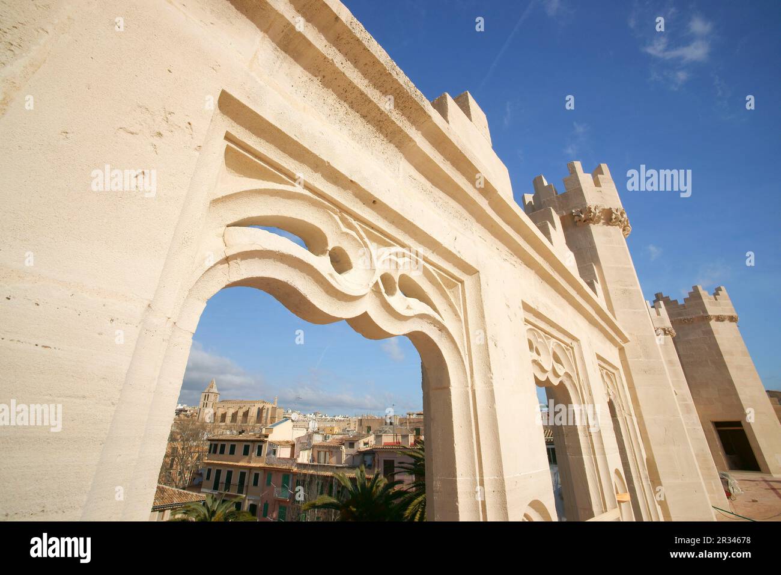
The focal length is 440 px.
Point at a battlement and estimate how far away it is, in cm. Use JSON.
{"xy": [474, 137], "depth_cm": 441.3}
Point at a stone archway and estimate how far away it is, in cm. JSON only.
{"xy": [312, 295], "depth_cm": 295.7}
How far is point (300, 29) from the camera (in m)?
3.013
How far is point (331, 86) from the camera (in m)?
3.232
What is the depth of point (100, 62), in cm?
243.0
